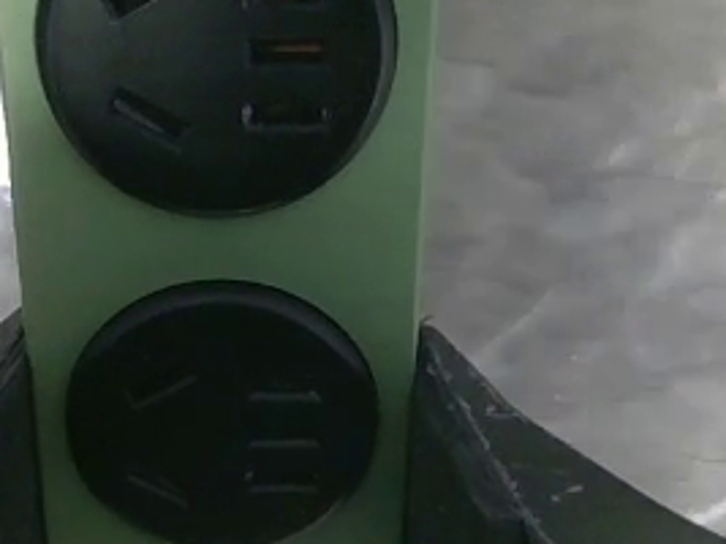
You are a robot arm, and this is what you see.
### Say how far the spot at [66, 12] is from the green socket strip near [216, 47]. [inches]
0.6

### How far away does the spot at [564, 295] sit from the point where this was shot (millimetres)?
156

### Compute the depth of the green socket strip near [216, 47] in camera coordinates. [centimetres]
10.2

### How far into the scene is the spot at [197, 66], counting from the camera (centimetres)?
10.2

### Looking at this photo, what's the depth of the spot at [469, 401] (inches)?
4.5

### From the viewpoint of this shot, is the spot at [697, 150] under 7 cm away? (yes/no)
no

